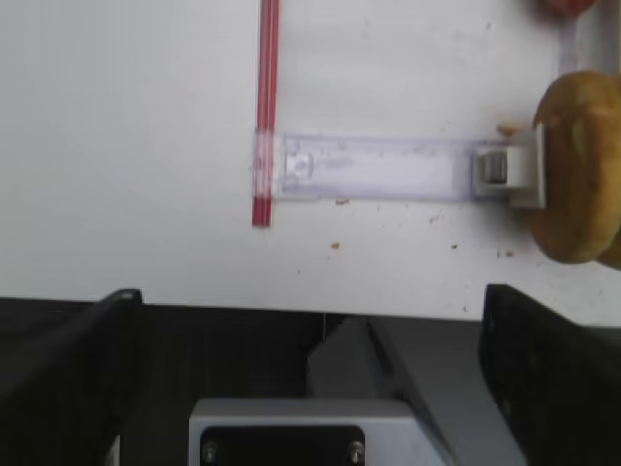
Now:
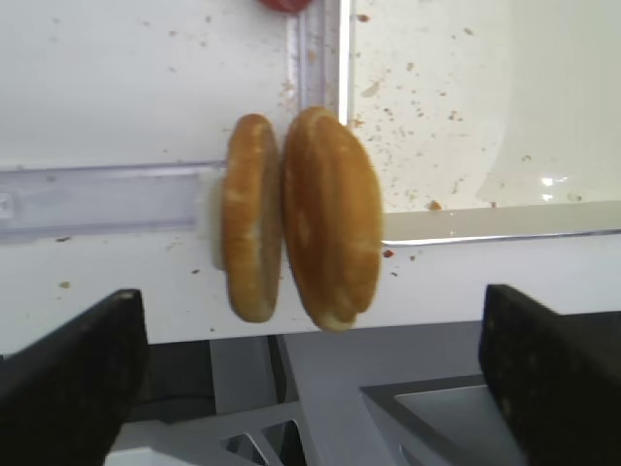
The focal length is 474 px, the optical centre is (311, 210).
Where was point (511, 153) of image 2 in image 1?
out of view
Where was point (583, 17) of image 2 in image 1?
out of view
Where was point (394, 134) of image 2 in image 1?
out of view
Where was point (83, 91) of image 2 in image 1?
[384, 76]
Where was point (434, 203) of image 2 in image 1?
out of view
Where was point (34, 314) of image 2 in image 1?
[303, 271]
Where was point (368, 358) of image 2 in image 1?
hidden
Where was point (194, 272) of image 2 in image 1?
[453, 247]
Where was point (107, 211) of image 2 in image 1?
[385, 179]
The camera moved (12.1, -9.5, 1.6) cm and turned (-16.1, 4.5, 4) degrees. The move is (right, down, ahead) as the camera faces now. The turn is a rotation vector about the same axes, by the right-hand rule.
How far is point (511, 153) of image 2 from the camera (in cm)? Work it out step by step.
In image 1: out of view, so can't triangulate
Depth by eye ≈ 25.5 cm
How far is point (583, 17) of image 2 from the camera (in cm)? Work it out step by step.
In image 1: out of view, so can't triangulate
Depth by eye ≈ 23.9 cm
